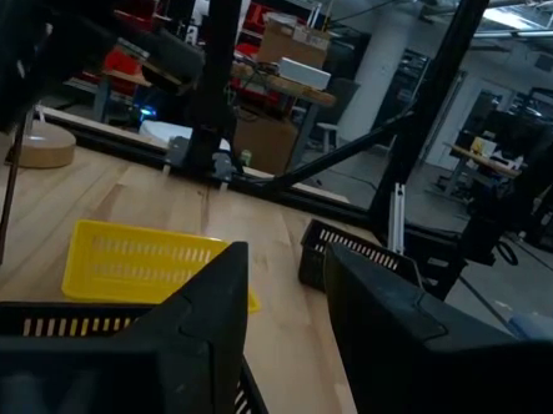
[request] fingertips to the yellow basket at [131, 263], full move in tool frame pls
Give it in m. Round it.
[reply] 0.13 m left; 0.14 m down; 0.25 m forward
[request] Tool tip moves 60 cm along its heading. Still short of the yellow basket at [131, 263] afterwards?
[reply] no
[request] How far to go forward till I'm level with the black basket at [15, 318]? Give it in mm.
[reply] 114 mm
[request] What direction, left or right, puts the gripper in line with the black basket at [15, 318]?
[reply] left
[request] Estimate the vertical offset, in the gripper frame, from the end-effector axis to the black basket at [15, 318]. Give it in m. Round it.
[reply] 0.11 m down
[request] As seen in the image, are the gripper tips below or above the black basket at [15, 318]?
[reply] above
